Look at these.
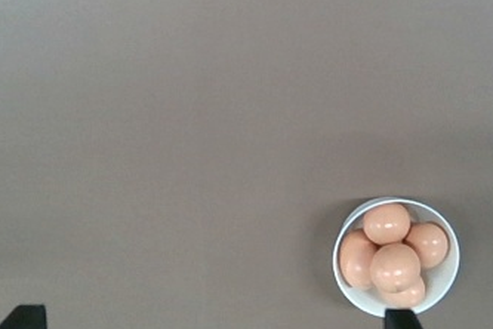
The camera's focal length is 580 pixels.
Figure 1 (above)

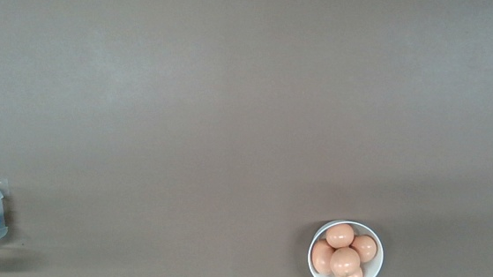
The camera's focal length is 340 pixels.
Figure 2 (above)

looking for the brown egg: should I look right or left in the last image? right
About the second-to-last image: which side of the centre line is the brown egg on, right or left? right
